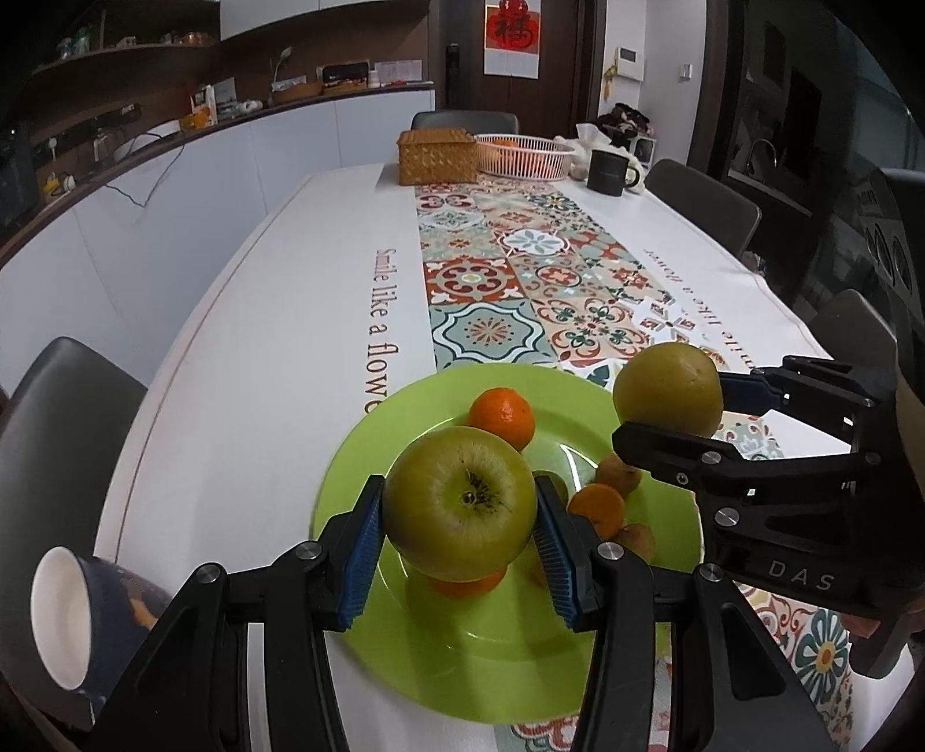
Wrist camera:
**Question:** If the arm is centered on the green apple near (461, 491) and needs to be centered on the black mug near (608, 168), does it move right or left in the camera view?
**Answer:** right

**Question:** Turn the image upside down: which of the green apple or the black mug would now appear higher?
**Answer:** the green apple

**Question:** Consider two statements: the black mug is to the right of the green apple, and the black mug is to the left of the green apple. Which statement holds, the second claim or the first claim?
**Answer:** the first claim

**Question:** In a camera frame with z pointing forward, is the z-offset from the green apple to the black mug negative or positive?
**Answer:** positive

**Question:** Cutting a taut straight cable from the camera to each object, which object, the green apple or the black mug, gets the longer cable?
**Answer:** the black mug

